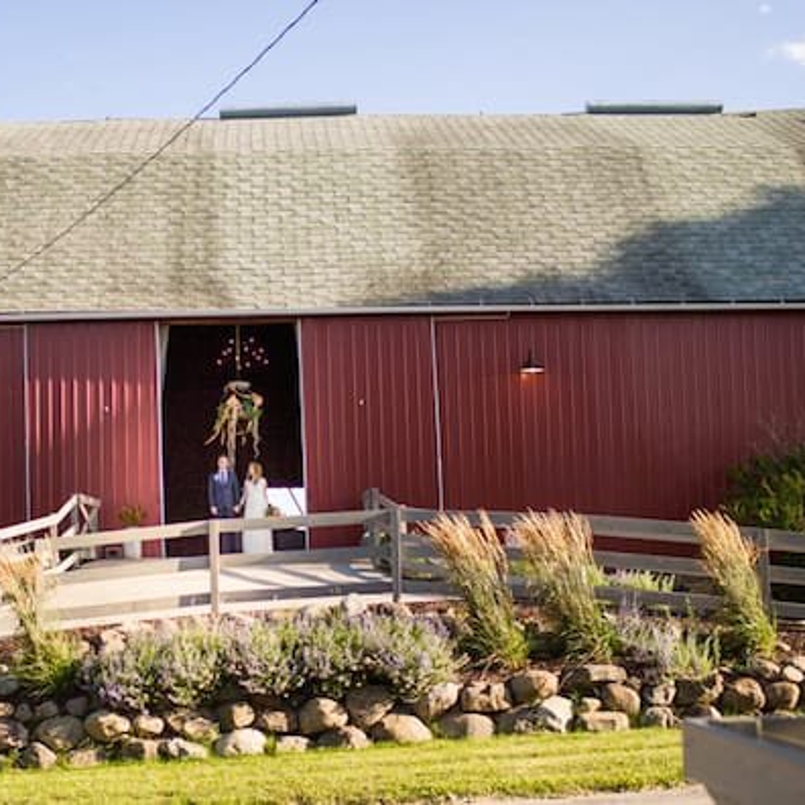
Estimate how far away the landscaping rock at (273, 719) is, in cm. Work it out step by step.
Endpoints: (254, 722), (296, 725)
True size ≈ 29.8 cm
Size in pixels = √((296 − 254)² + (725 − 722)²) = 42 px
Focal length ≈ 1230 px
Depth = focal length × true size / size in pixels = 1230 × 29.8 / 42 = 872.7 cm
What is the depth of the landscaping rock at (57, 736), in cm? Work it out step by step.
Endpoints: (34, 734), (85, 734)
True size ≈ 36.6 cm
Size in pixels = 85 − 34 = 51 px
Depth = focal length × true size / size in pixels = 1230 × 36.6 / 51 = 882.7 cm
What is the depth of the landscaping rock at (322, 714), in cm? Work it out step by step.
Endpoints: (297, 716), (348, 716)
True size ≈ 36.0 cm
Size in pixels = 348 − 297 = 51 px
Depth = focal length × true size / size in pixels = 1230 × 36.0 / 51 = 868.2 cm
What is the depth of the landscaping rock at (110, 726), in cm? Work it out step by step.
Endpoints: (83, 725), (131, 725)
True size ≈ 33.9 cm
Size in pixels = 131 − 83 = 48 px
Depth = focal length × true size / size in pixels = 1230 × 33.9 / 48 = 868.7 cm
